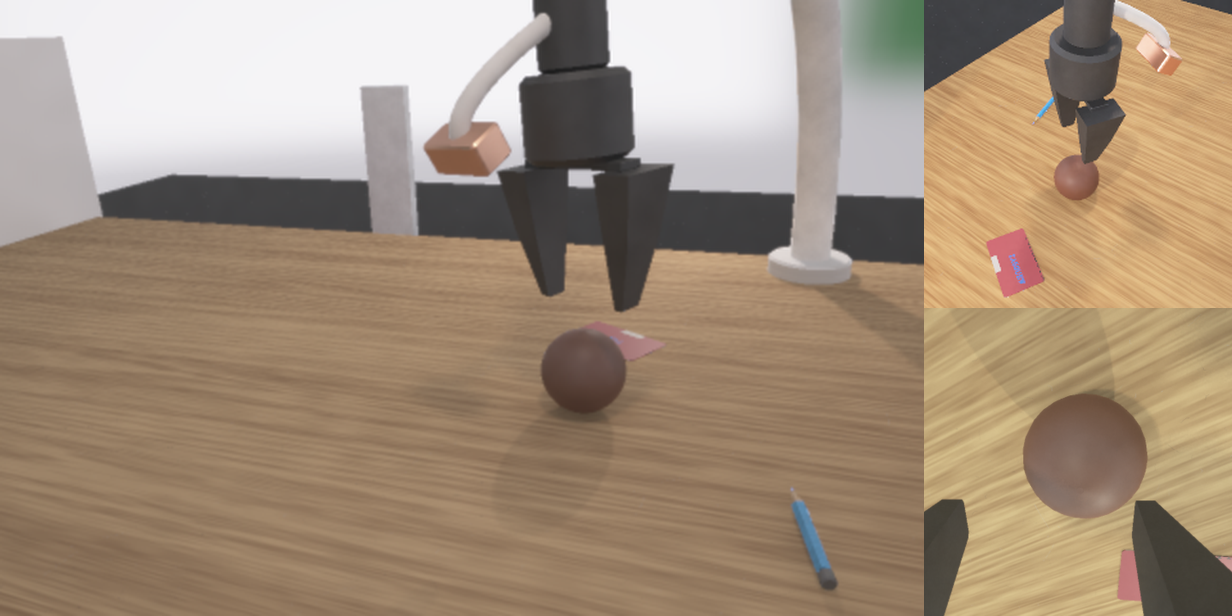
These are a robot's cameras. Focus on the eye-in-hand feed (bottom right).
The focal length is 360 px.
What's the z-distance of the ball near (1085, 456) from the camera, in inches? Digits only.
6.4
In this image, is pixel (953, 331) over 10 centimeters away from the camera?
Yes
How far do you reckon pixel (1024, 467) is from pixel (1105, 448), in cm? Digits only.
4.7
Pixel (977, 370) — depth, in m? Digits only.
0.213
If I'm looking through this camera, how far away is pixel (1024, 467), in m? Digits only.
0.188
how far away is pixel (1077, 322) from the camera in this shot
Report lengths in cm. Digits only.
19.5
